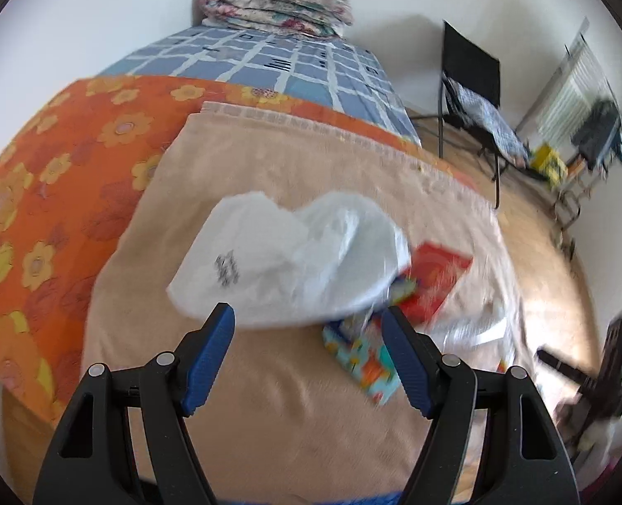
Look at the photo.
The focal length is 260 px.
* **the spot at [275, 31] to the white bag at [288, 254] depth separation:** 69.5 centimeters
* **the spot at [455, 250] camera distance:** 36.5 centimeters
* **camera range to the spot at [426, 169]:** 45.5 centimeters
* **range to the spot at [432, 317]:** 20.8 centimeters
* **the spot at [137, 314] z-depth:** 18.7 centimeters
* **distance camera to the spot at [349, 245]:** 19.6 centimeters
